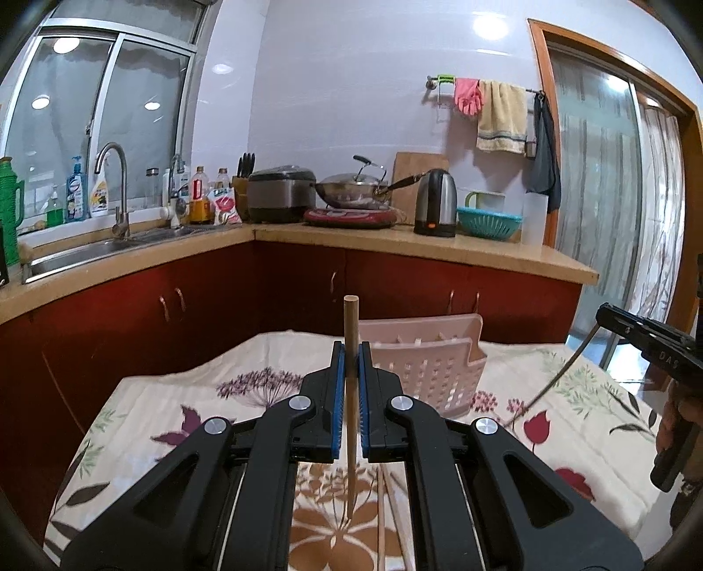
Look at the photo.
(1) Distance between the spot at pixel (465, 372) and the spot at pixel (471, 271) please
Use centimeters. A rough figure will do.
Solution: 43 cm.
(2) Estimate the camera's range to the spot at pixel (368, 206). Use centimeters. A rough figure will do.
Solution: 99 cm.
(3) Tell me the distance from the camera to the spot at pixel (408, 150). Use centimeters. A rough figure will do.
Solution: 117 cm.
(4) whether the spot at pixel (494, 259) is farther from the viewer than the spot at pixel (465, 372)
True or false?
Solution: True.
(5) Work out how much farther the spot at pixel (471, 271) lies from the camera than the spot at pixel (448, 347) does. Use centimeters. A rough figure will do.
Solution: 39 cm.
(6) How far away from the viewer does the spot at pixel (396, 262) sit? Use centimeters. A rough figure will do.
Solution: 76 cm.
